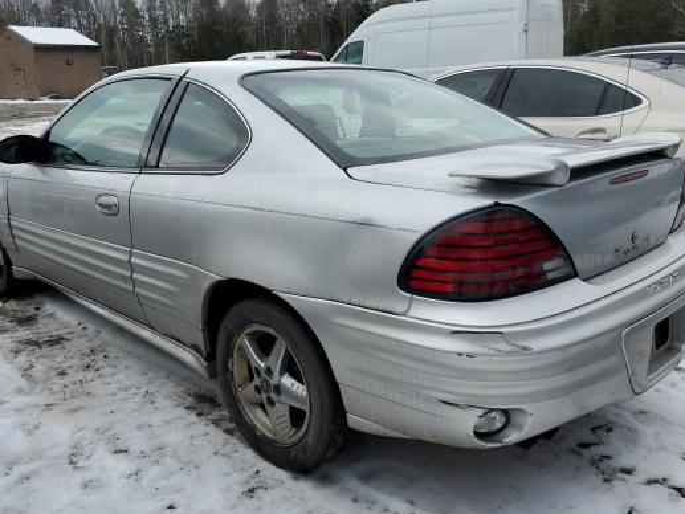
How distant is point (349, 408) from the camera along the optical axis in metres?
2.10

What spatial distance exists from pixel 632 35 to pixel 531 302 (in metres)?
47.6

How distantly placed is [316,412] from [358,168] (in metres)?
0.84

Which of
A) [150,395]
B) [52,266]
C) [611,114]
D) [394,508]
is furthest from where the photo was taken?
[611,114]

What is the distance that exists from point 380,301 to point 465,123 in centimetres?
127

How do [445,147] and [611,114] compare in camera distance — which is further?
[611,114]

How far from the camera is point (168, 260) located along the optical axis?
264 cm

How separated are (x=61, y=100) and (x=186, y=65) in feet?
123

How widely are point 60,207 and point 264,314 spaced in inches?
65.1

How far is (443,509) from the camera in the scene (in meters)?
2.22

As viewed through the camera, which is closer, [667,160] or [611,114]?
[667,160]

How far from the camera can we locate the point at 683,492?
2292mm

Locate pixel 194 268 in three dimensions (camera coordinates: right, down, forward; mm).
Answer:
(-578, 44, 2507)

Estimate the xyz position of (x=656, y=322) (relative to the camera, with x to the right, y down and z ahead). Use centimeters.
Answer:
(101, 21, 213)

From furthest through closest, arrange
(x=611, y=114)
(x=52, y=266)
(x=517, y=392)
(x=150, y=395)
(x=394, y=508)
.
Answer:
(x=611, y=114) > (x=52, y=266) > (x=150, y=395) > (x=394, y=508) > (x=517, y=392)

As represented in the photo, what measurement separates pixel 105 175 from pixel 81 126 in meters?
0.63

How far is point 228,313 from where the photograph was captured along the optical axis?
247cm

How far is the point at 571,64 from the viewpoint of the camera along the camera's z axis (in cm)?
508

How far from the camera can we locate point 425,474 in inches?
95.5

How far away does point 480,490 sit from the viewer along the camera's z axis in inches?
91.6

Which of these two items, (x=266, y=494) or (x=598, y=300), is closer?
(x=598, y=300)

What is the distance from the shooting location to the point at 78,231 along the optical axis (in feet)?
10.5

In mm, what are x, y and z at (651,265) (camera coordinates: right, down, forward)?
(1035, 30, 2219)
